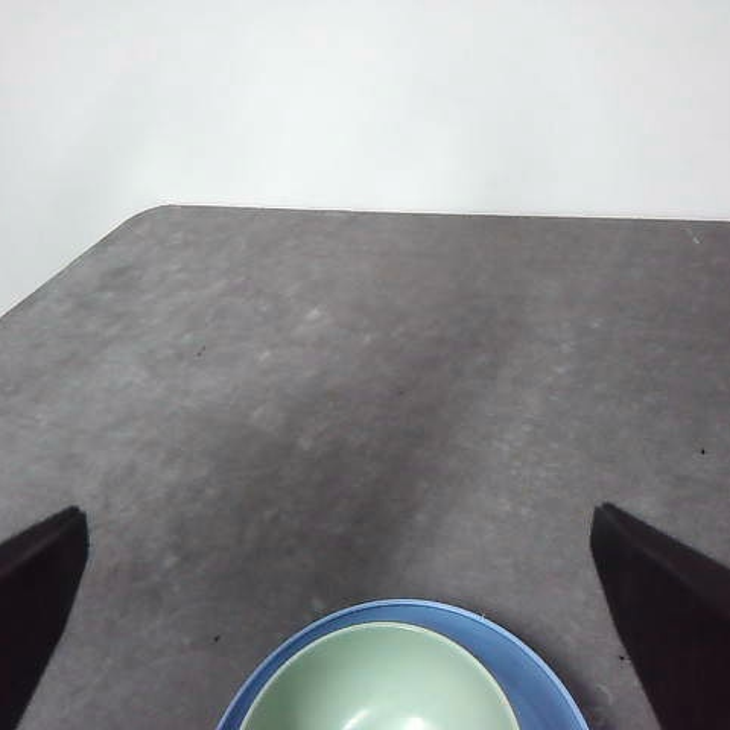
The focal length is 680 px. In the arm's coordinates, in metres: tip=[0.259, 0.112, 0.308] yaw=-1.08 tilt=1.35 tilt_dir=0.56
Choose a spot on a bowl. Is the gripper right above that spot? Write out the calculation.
Bowl: at (376, 685)
Where the gripper would land: below the image
Error right in the image ≈ -0.057 m
Error up in the image ≈ 0.130 m
Image right, in the arm's axes = (cos(yaw), sin(yaw)) = (cos(-1.08), sin(-1.08)) = (0.471, -0.882)
Image up, in the arm's axes = (-sin(yaw), cos(yaw)) = (0.882, 0.471)
Move = error right * image right + error up * image up = -0.057 * (0.471, -0.882) + 0.130 * (0.882, 0.471) = (0.088, 0.112) m
Goal = tip + move = (0.259, 0.112) + (0.088, 0.112) = (0.347, 0.224) m
Length of the move = sqrt(0.088^2 + 0.112^2) = 0.142 m
Lined up (within 0.02 m)? 0.142 >= 0.02, so no
